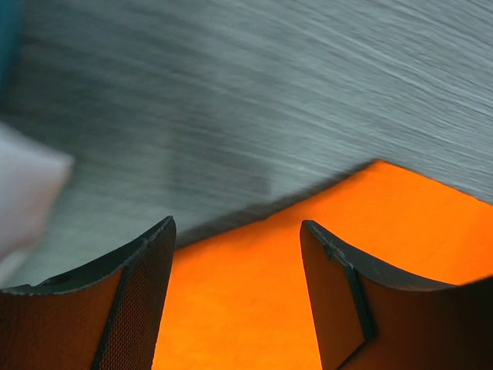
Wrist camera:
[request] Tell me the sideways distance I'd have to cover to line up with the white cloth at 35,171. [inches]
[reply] Measured sideways from the fingers, the position of the white cloth at 35,171 is 3.9 in to the left.
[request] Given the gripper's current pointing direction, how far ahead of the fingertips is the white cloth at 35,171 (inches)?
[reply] Ignoring sideways offset, the white cloth at 35,171 is ahead of the fingertips along the gripper's axis by 0.6 in.
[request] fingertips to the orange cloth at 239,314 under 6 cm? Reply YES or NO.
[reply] NO.
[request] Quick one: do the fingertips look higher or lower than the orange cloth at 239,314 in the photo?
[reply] The fingertips are higher in the photo.
